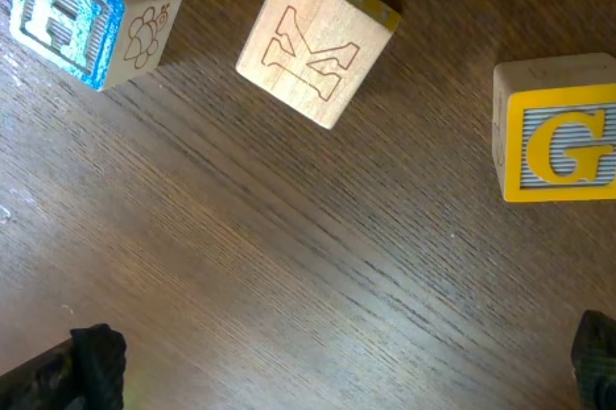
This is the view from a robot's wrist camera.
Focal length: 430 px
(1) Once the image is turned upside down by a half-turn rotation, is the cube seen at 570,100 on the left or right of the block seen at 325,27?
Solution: left
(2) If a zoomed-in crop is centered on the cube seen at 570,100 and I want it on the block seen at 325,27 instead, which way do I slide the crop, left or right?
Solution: left
